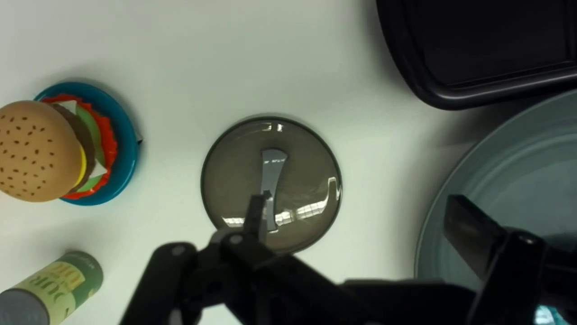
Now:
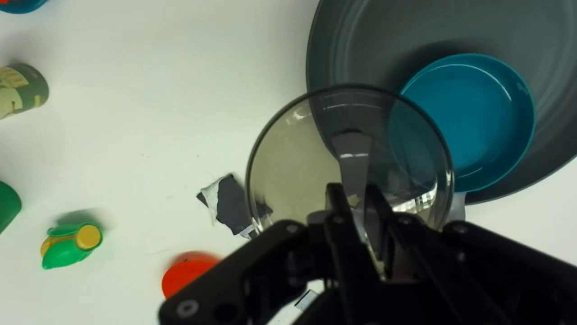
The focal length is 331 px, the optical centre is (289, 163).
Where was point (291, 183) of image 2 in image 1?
out of view
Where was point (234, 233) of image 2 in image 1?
out of view
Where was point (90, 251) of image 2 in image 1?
out of view
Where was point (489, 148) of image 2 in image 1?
out of view
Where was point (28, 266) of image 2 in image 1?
out of view
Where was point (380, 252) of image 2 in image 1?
on the gripper
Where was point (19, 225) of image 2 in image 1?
out of view
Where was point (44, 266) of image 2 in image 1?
out of view
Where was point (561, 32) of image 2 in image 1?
out of view
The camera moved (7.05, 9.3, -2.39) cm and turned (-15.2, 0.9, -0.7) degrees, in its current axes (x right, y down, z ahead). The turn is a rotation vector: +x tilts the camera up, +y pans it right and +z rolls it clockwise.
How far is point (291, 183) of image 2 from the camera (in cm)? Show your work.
Same point in image 1: out of view, so can't triangulate
Estimated depth ≈ 17.8 cm
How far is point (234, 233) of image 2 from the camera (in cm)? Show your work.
Same point in image 1: out of view, so can't triangulate
Estimated depth ≈ 37.3 cm
